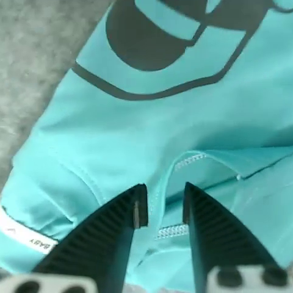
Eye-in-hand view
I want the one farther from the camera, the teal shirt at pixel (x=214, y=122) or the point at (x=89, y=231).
the teal shirt at pixel (x=214, y=122)
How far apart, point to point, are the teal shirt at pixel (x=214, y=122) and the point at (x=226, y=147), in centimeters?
1.7 centimeters
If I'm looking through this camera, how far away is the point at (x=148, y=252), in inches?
7.0 inches
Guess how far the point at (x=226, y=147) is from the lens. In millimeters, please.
155 millimeters
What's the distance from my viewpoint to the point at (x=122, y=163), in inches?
6.1 inches
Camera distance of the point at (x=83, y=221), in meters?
0.104 meters
